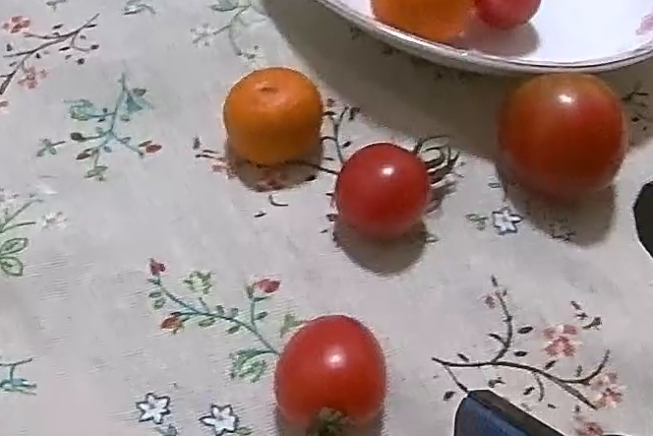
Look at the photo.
Query: If the large tomato seen at (563, 132) had been mistakenly moved to exactly where the tangerine seen at (272, 113) is, which way would it need to go back in the image, right or left?
1: left
2: right
Result: 2
Query: If this photo were printed and then turned round through a half circle, which side would the large tomato seen at (563, 132) be on, right or left?
1: left
2: right
Result: 1
